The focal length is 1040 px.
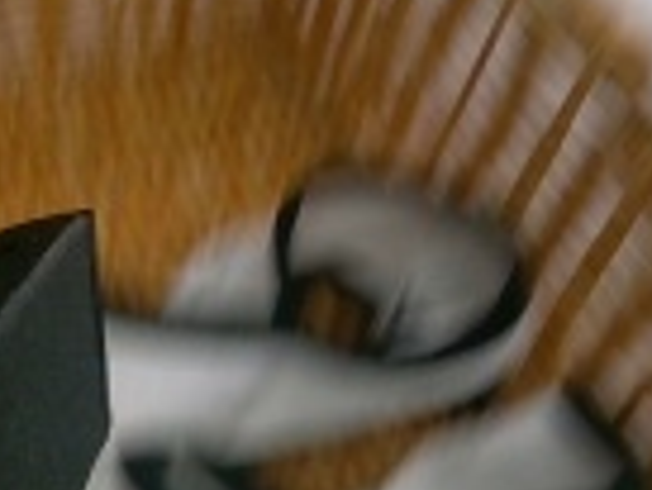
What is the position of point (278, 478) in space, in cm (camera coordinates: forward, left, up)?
(23.7, 1.1, -5.4)

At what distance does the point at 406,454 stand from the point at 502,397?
2.8 cm

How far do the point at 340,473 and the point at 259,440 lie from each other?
2.0cm

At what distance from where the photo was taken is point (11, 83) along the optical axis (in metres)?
0.303

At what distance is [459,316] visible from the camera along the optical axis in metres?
0.255

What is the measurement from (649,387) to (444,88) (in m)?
0.093

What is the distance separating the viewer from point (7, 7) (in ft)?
0.948

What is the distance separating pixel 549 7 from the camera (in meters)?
0.234

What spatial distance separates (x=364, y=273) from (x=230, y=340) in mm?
39

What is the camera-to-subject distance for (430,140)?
275 mm

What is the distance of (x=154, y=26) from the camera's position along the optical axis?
30.9cm

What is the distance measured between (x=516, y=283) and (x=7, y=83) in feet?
0.519

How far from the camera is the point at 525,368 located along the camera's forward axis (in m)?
0.251

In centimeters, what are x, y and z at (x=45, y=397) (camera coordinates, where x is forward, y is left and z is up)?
(9.1, 2.5, -1.3)

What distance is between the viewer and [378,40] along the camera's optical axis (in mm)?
285

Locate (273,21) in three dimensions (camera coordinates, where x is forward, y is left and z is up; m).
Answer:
(0.318, 0.016, 0.068)

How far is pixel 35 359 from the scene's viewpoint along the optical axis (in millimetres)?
89

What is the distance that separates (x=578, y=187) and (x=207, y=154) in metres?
0.110
